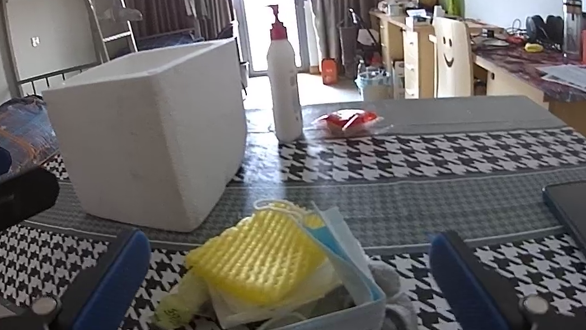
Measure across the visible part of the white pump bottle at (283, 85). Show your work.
Actual size ≈ 19.8 cm
Edge pixels: (275, 5), (289, 142)
Apparent size = sqrt((289 - 275)^2 + (142 - 5)^2) = 138 px
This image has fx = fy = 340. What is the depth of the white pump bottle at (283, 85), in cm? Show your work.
Depth = focal length * actual size / apparent size = 340 * 19.8 / 138 = 48.8 cm
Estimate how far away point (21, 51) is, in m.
2.12
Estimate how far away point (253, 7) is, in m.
3.88
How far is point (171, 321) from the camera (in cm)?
20.5
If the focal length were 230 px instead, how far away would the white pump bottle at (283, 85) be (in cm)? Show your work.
Depth = focal length * actual size / apparent size = 230 * 19.8 / 138 = 33.0 cm
